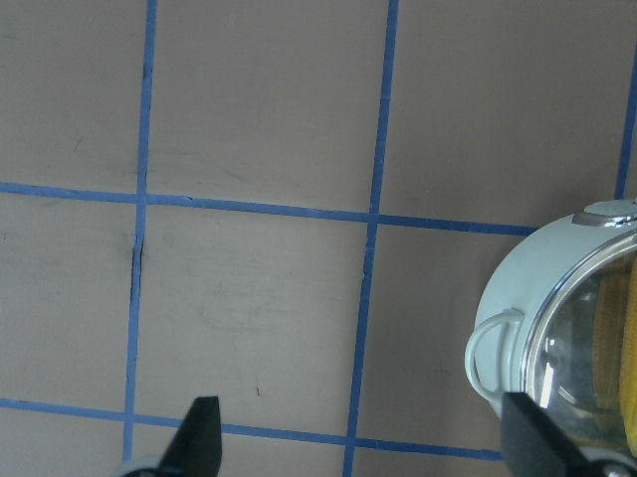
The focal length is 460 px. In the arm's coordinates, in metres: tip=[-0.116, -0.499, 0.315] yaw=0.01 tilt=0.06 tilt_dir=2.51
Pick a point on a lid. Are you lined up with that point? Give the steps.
Lid: at (580, 373)
Going straight down, the gripper lands at: (348, 274)
Gap right in the image ≈ 0.218 m
Gap up in the image ≈ -0.088 m
Image right, in the arm's axes = (cos(yaw), sin(yaw)) = (cos(0.01), sin(0.01)) = (1.000, 0.010)
Image up, in the arm's axes = (-sin(yaw), cos(yaw)) = (-0.010, 1.000)
Move = gap right · image right + gap up · image up = 0.218 · (1.000, 0.010) + (-0.088) · (-0.010, 1.000) = (0.219, -0.086) m
Goal = tip + move = (-0.116, -0.499) + (0.219, -0.086) = (0.103, -0.585) m
Distance to move = √(0.219² + (-0.086)²) = 0.235 m
Lined up (within 0.02 m)? 0.235 ≥ 0.02, so no
